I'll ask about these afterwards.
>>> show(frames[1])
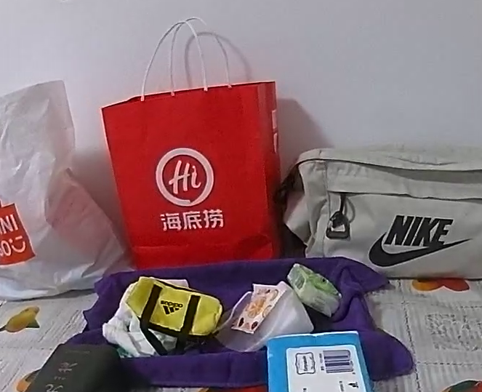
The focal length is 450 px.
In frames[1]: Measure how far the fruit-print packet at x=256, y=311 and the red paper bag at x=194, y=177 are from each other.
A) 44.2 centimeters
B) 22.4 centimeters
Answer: B) 22.4 centimeters
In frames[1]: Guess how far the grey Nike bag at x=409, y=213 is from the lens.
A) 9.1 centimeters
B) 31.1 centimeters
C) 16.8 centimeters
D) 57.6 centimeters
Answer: D) 57.6 centimeters
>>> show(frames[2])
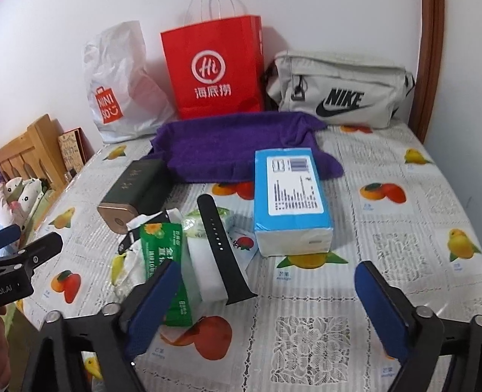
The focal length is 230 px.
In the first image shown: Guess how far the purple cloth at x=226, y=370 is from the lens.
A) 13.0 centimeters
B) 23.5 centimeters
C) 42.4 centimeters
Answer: C) 42.4 centimeters
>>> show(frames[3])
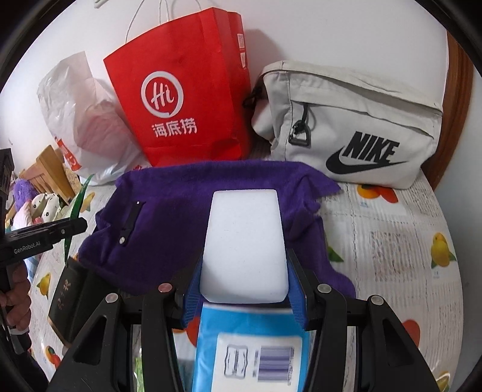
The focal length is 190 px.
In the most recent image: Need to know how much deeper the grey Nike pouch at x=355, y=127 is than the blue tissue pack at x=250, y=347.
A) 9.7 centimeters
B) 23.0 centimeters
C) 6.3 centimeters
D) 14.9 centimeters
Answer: A) 9.7 centimeters
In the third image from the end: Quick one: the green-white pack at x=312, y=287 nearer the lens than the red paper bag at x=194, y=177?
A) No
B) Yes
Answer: B) Yes
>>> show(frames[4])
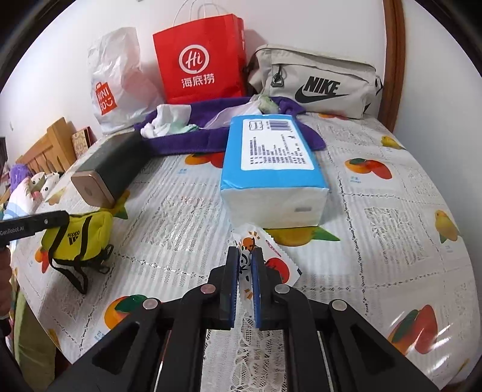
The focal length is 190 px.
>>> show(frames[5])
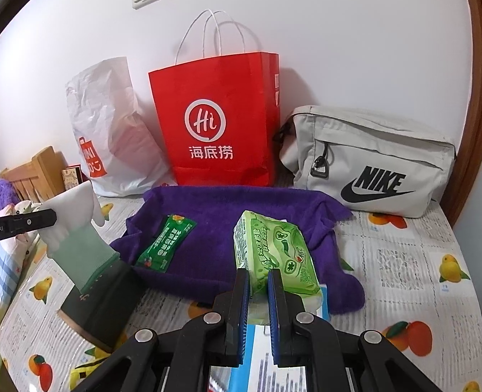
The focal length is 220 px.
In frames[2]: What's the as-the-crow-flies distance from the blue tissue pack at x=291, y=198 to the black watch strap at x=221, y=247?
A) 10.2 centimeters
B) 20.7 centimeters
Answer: A) 10.2 centimeters
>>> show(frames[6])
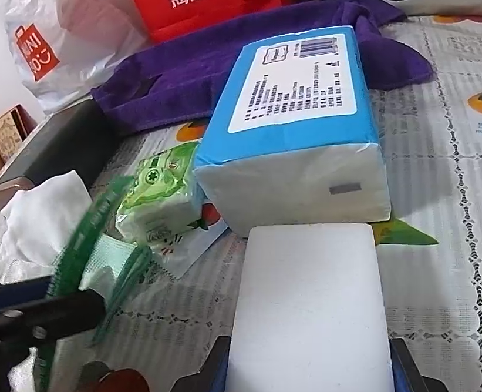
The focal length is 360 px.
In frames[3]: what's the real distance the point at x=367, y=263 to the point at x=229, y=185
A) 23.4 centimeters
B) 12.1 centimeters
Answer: A) 23.4 centimeters
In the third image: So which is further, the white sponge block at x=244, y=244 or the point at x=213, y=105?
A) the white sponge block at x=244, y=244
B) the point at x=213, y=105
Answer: B) the point at x=213, y=105
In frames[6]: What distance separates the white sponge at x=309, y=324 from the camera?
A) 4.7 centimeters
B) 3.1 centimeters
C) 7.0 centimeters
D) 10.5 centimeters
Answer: D) 10.5 centimeters
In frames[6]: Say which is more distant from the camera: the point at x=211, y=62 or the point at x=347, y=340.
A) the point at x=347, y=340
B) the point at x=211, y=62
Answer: B) the point at x=211, y=62
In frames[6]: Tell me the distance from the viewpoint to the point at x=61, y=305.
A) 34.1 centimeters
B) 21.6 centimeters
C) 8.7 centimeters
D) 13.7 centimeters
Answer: D) 13.7 centimeters
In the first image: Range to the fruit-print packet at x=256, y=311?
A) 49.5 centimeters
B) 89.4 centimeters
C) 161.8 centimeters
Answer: A) 49.5 centimeters
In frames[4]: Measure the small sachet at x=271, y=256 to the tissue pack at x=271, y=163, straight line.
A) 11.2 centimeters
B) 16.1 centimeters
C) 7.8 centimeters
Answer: C) 7.8 centimeters
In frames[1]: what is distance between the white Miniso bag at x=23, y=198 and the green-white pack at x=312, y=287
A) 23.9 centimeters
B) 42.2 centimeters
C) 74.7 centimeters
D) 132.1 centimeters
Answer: B) 42.2 centimeters
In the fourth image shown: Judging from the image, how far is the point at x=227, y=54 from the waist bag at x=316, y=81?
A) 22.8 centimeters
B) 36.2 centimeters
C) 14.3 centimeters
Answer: A) 22.8 centimeters
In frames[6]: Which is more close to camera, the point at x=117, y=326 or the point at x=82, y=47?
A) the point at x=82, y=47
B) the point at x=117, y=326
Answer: B) the point at x=117, y=326
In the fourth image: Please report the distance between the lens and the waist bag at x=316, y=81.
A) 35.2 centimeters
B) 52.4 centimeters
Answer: A) 35.2 centimeters
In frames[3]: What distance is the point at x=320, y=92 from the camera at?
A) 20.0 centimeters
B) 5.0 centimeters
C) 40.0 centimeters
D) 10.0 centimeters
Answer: A) 20.0 centimeters
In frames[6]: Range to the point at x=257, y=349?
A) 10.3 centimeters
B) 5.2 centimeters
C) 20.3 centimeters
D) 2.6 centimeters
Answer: A) 10.3 centimeters
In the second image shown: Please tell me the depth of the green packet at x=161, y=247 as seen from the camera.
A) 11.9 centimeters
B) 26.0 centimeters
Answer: B) 26.0 centimeters
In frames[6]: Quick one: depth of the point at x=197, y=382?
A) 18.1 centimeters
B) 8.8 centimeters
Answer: B) 8.8 centimeters
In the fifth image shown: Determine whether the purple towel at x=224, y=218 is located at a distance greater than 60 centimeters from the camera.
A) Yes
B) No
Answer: B) No
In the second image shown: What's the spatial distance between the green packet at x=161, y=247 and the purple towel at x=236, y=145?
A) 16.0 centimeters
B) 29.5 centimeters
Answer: B) 29.5 centimeters
